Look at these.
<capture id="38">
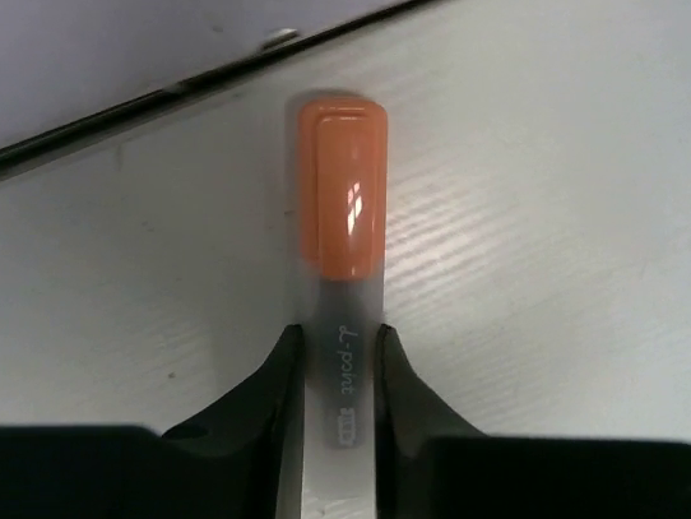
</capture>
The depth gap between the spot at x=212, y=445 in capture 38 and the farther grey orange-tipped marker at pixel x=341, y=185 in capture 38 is 6.1 centimeters.
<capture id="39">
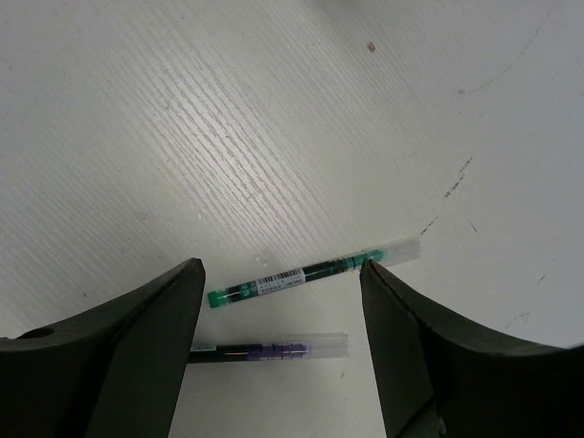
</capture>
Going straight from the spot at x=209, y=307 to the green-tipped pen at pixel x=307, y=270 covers 6.3 centimeters.
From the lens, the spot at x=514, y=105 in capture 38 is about 13.9 centimeters away.
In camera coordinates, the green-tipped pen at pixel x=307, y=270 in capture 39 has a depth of 23.2 centimeters.
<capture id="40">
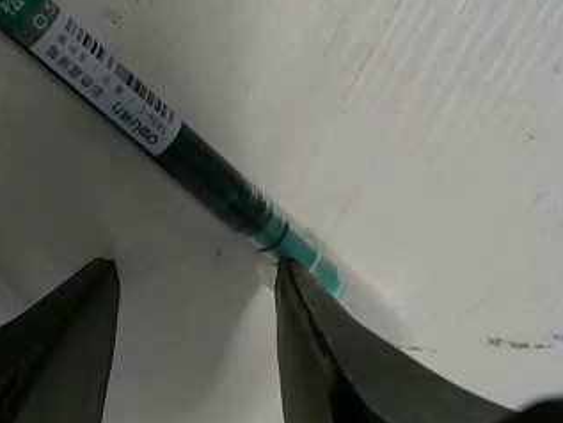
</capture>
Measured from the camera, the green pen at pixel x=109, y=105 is 12.4 centimeters away.
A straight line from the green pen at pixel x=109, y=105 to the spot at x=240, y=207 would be 3.6 centimeters long.
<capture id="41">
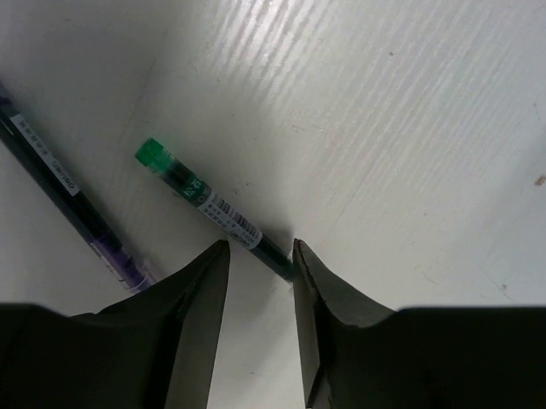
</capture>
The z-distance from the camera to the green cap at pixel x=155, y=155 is 12.2 centimeters.
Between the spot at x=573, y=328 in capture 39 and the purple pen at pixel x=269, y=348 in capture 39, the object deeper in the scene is the spot at x=573, y=328 in capture 39.
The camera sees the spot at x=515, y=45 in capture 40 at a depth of 14.7 centimeters.
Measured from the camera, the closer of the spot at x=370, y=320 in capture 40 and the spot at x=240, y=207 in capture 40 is the spot at x=240, y=207 in capture 40.
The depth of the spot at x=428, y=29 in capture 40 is 13.9 centimeters.
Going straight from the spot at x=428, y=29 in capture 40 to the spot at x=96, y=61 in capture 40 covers 6.5 centimeters.
